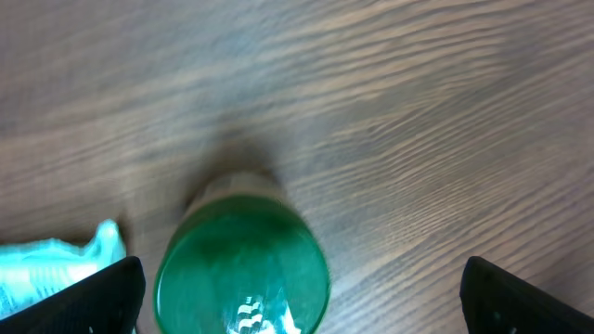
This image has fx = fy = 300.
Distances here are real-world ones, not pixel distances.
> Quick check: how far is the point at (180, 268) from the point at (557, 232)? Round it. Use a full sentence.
The point at (180, 268) and the point at (557, 232) are 29 cm apart.
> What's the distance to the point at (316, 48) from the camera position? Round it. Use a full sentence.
Relative to the camera, the point at (316, 48) sits at a depth of 19 cm.
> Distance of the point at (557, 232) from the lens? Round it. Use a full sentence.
The estimated depth of the point at (557, 232) from the camera is 24 cm.
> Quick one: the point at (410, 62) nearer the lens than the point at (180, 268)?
no
